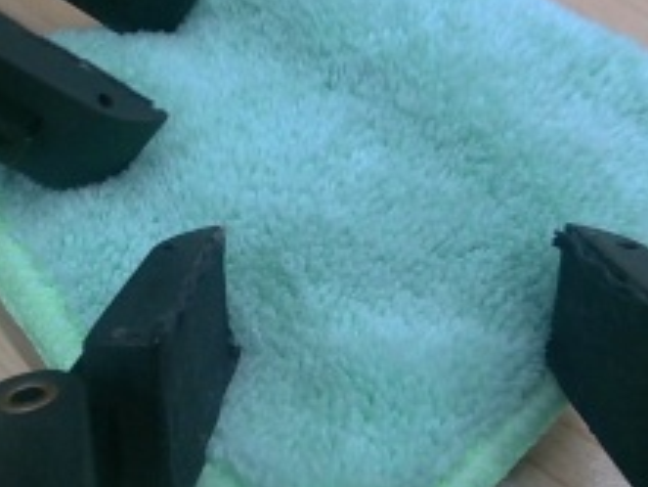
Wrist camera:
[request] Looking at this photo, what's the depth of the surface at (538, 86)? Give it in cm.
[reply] 10.6 cm.
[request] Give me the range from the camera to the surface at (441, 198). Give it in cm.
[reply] 10.0 cm.
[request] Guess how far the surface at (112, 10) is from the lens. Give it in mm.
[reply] 142 mm.
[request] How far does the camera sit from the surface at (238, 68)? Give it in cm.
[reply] 12.5 cm.
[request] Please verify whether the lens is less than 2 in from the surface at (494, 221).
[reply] No.
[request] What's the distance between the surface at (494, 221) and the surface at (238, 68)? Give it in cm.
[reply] 6.0 cm.
